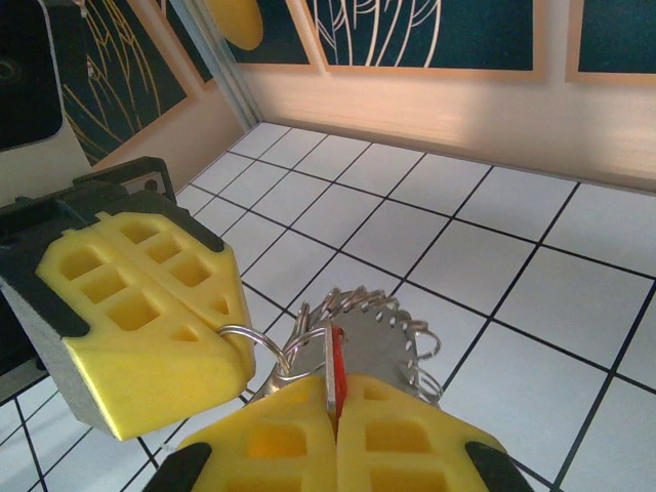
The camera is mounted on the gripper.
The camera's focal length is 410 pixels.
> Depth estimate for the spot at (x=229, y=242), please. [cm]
59.9cm
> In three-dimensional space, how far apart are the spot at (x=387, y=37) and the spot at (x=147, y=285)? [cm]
50.5cm
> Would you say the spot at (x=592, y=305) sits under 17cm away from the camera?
no
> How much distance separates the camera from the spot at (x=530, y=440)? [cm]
30.0cm
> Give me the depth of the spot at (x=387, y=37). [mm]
509mm
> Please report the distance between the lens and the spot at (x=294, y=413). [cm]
7.3cm
